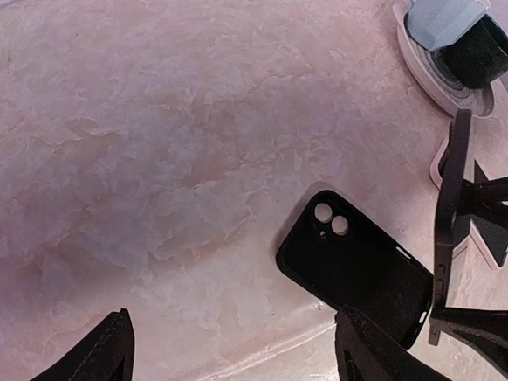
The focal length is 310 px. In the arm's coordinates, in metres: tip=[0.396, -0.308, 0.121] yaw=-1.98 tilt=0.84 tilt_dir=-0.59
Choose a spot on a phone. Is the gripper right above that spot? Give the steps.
Phone: pixel (449, 219)
Going straight down, the gripper lands at: (201, 309)
Offset right in the image ≈ 0.070 m
Offset up in the image ≈ 0.028 m
Image right, in the arm's axes = (cos(yaw), sin(yaw)) = (cos(-1.98), sin(-1.98)) = (-0.398, -0.917)
Image up, in the arm's axes = (-sin(yaw), cos(yaw)) = (0.917, -0.398)
Move = offset right * image right + offset up * image up = 0.070 * (-0.398, -0.917) + 0.028 * (0.917, -0.398) = (-0.002, -0.075) m
New position = tip + move = (0.396, -0.308) + (-0.002, -0.075) = (0.394, -0.383) m
Distance to move = sqrt((-0.002)^2 + (-0.075)^2) = 0.075 m
Lined up (within 0.02 m)? 0.075 >= 0.02, so no
